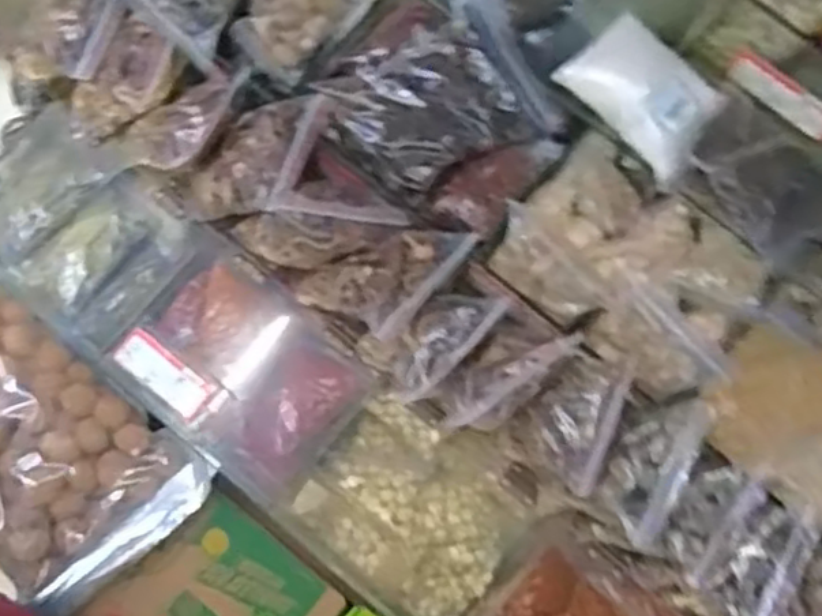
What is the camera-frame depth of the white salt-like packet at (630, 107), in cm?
71.1
